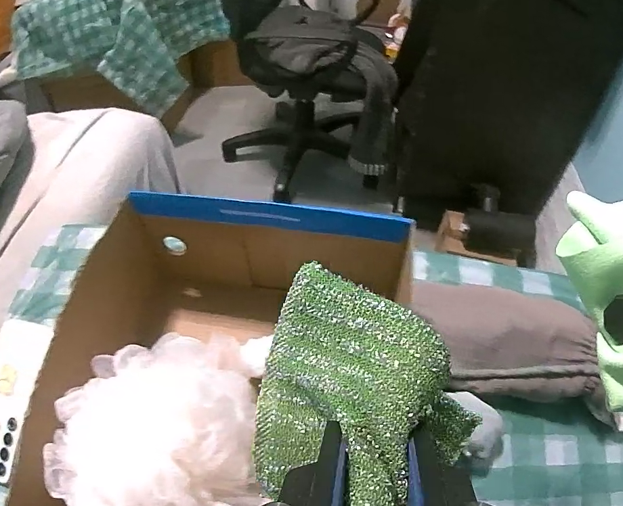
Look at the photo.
How far is the spot at pixel (x=459, y=266) from me, looking through this camera? Reply in plain English.
Estimated at 15.8 in.
Please tell me the depth of the spot at pixel (x=173, y=137) as seen from the camera. Reply in plain English.
68.3 in from the camera.
i need the depth for the spot at pixel (x=617, y=385)
Reply in plain English.
Roughly 4.7 in.
Tell me whether the spot at pixel (x=303, y=284) is closer to the camera than the spot at pixel (x=279, y=258). (Y/N)
Y.
6 in — is the spot at pixel (x=385, y=438) closer than that to the camera? (Y/N)
Y.
What's the depth to the spot at pixel (x=284, y=334)? Reply in plain English.
About 5.4 in.
Between the spot at pixel (x=617, y=385) and the spot at pixel (x=173, y=137), what's the distance? Reply in plain English.
About 73.4 in.
I want to know how far the spot at pixel (x=385, y=438) is from the spot at pixel (x=459, y=266). Reply in plain English.
approx 13.0 in
